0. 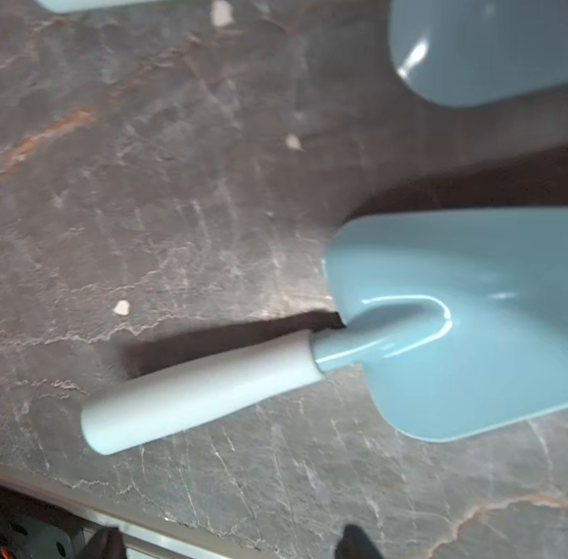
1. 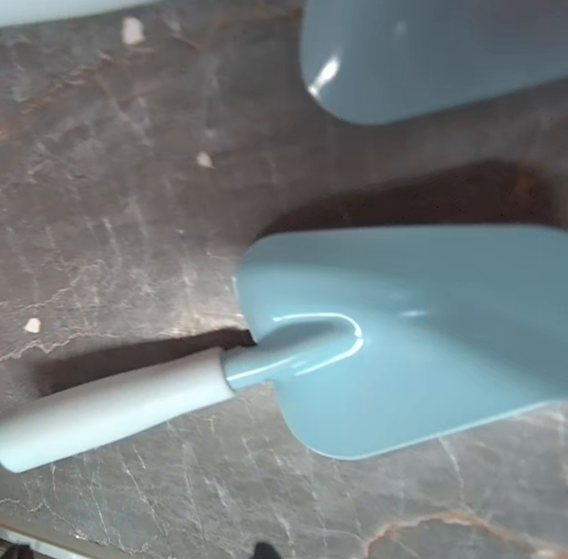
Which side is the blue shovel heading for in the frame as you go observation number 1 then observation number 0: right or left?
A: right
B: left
A
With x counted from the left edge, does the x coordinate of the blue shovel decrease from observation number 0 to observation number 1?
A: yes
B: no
A
